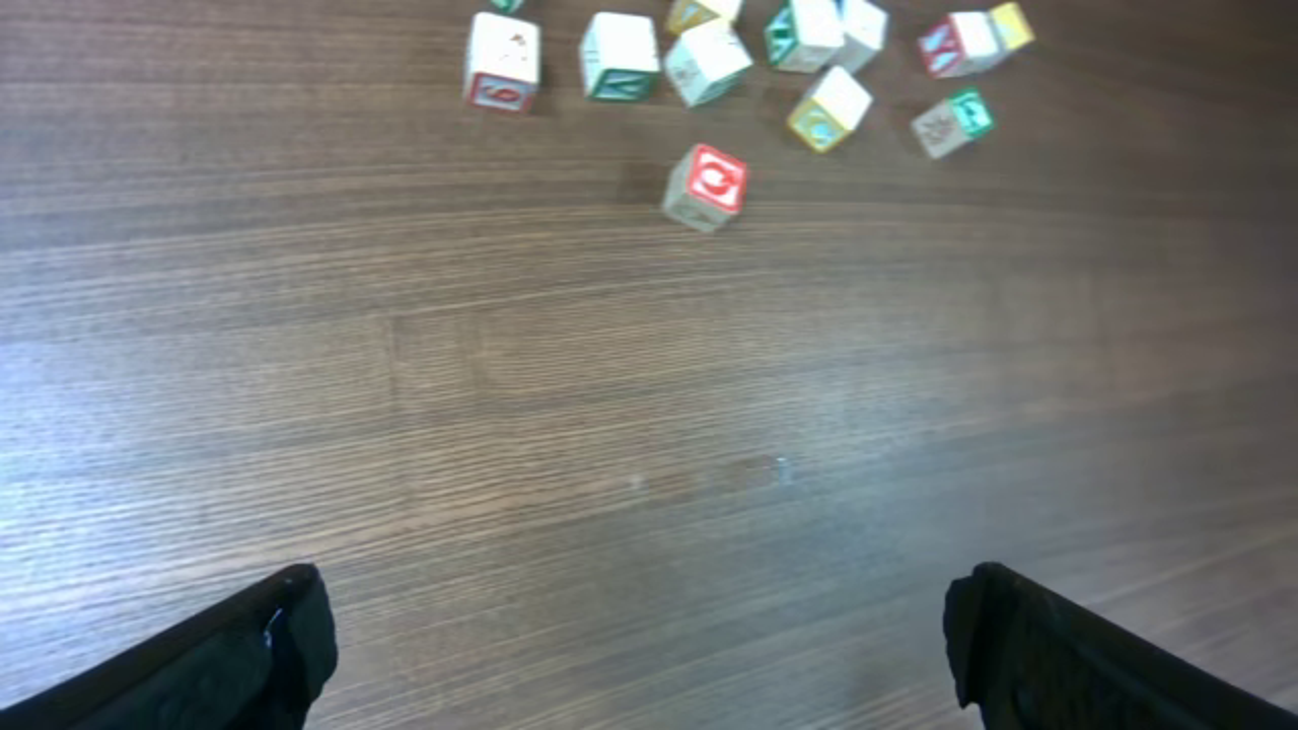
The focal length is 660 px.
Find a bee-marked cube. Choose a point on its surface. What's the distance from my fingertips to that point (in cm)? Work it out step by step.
Where the fingertips would meet: at (645, 599), depth ~ 9.5 cm
Bee-marked cube: at (710, 175), depth ~ 33.0 cm
Ahead = object depth - fingertip depth = 33.0 - 9.5 = 23.5 cm
Right of the fingertips ~ 3.0 cm
Down from the fingertips ~ -13.0 cm
Distance = sqrt(ahead**2 + right**2 + down**2) = sqrt(23.5**2 + 3.0**2 + (-13.0)**2) = 27.0 cm
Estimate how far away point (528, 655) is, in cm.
28.8
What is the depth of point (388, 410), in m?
0.28
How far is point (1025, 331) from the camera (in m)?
0.44
